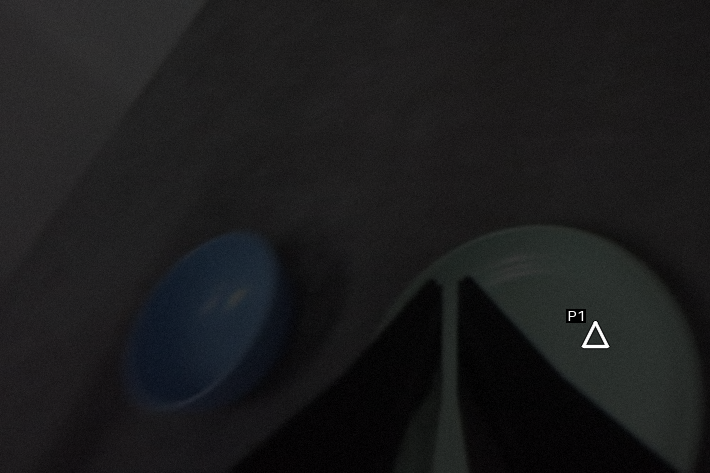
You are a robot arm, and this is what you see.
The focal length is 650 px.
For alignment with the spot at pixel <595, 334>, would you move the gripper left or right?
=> right
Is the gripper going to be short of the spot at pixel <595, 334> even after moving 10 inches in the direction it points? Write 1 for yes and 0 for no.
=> 0
